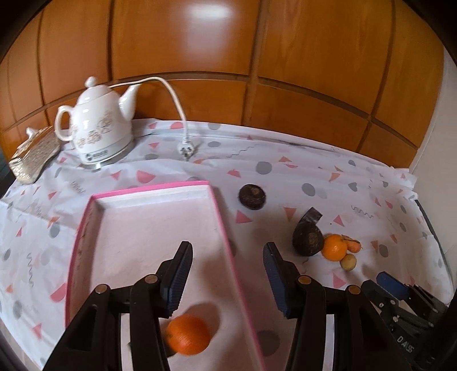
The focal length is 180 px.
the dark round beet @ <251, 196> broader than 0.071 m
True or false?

False

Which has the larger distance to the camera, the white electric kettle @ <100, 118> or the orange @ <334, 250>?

The white electric kettle

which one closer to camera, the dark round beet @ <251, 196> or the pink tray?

The pink tray

